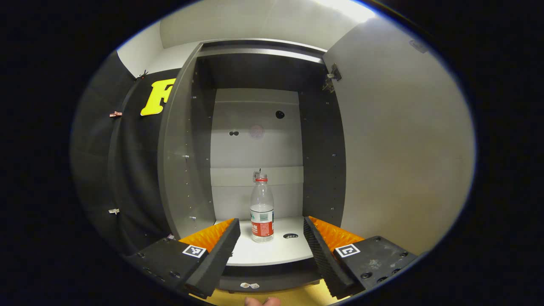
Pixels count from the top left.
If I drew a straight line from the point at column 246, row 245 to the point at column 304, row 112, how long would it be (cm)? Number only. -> 55.1
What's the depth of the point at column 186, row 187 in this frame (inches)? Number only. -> 10.1
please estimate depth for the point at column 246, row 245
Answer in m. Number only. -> 0.303
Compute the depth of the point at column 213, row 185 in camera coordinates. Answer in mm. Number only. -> 455
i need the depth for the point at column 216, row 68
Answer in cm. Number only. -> 31.9
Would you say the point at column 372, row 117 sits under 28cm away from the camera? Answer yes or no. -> yes
